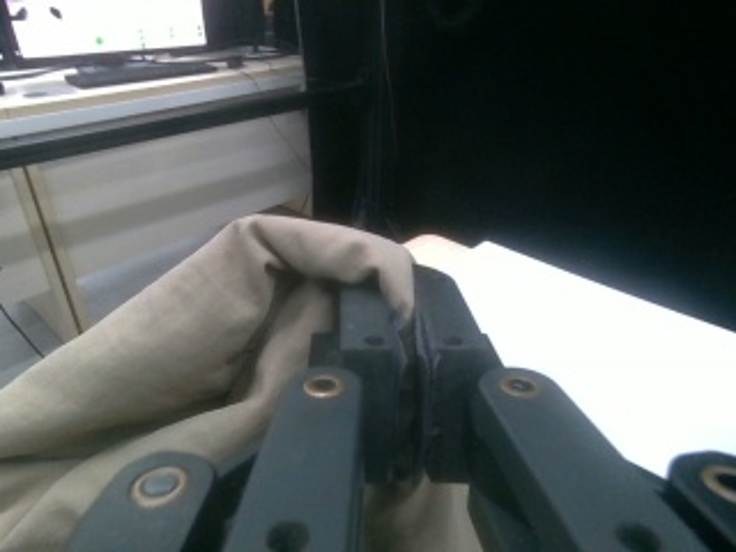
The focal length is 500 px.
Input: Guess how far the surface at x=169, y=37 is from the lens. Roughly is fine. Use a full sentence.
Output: The surface at x=169, y=37 appears at a camera distance of 63 in.
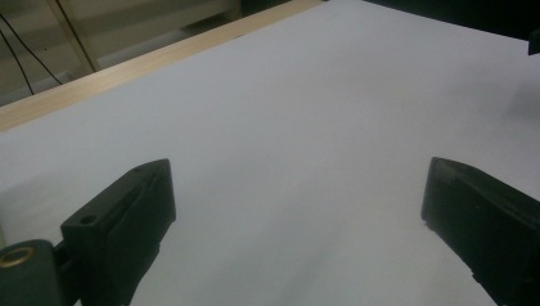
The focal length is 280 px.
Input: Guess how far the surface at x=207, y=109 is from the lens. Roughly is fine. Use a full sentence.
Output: The surface at x=207, y=109 appears at a camera distance of 12 in.
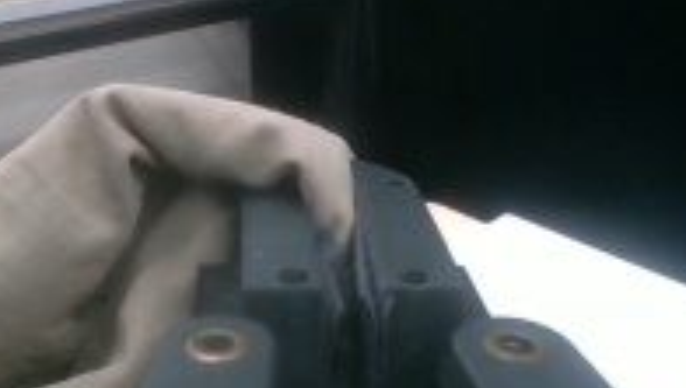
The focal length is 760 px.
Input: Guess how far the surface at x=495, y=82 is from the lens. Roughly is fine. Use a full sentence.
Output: The surface at x=495, y=82 appears at a camera distance of 56 in.
